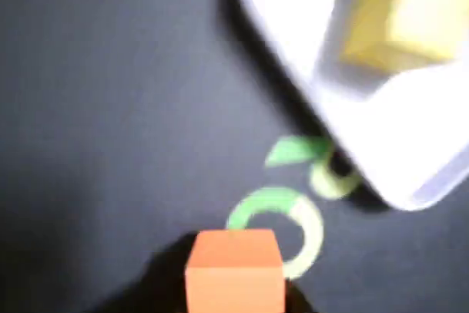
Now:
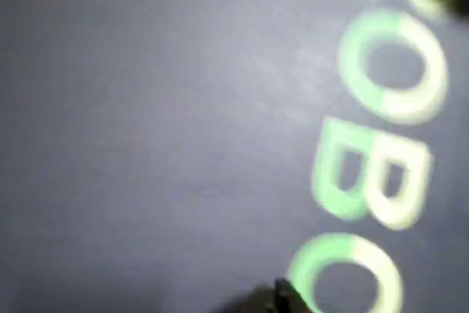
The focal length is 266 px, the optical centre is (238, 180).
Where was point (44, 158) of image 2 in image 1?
out of view
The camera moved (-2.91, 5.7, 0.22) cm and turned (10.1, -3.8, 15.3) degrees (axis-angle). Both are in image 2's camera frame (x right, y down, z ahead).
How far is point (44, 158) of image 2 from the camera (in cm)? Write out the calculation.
Same point in image 1: out of view, so can't triangulate
Depth by eye: about 9.1 cm
